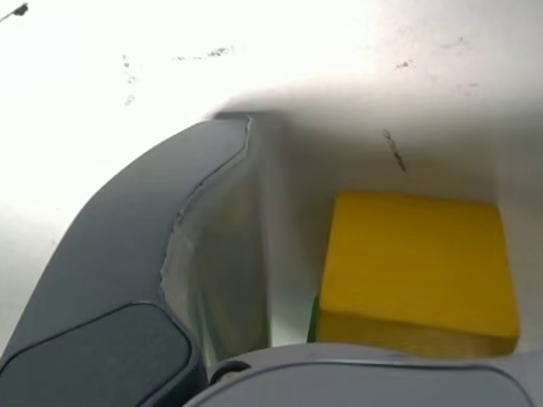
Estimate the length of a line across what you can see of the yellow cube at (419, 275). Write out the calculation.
Actual size ≈ 3.8 cm
Opposite edges: (325, 265), (512, 286)
Size in pixels = √((512 − 325)² + (286 − 265)²) = 188 px
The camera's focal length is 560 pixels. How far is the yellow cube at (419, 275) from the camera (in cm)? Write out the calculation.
Distance from the camera = focal length × actual size ÷ size in pixels = 560 × 3.8 ÷ 188 = 11.3 cm
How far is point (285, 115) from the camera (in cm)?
13.5
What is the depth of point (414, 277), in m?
0.116
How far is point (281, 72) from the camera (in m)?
0.128
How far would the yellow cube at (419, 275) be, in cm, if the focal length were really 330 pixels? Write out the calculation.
Distance from the camera = focal length × actual size ÷ size in pixels = 330 × 3.8 ÷ 188 = 6.7 cm
